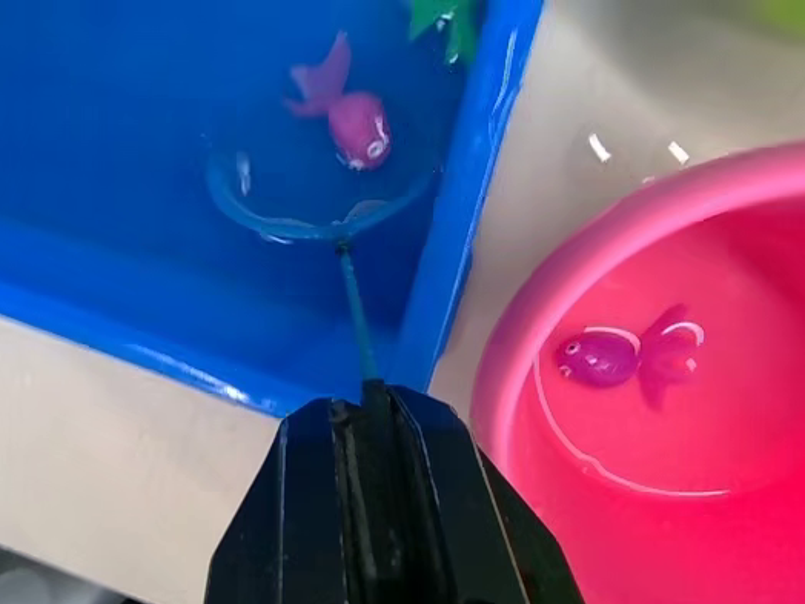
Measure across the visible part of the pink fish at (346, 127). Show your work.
Physical span: about 3.5 cm
Endpoints: (315, 67), (367, 168)
Span in pixels = sqrt((367 - 315)^2 + (168 - 67)^2) = 114 px
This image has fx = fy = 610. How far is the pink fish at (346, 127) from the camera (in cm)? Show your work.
Distance from the camera = focal length * physical span / span in pixels = 610 * 3.5 / 114 = 18.7 cm
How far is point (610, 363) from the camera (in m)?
0.188
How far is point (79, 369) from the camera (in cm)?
27.3
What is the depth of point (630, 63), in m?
0.178
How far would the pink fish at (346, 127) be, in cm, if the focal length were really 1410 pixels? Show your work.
Distance from the camera = focal length * physical span / span in pixels = 1410 * 3.5 / 114 = 43.3 cm
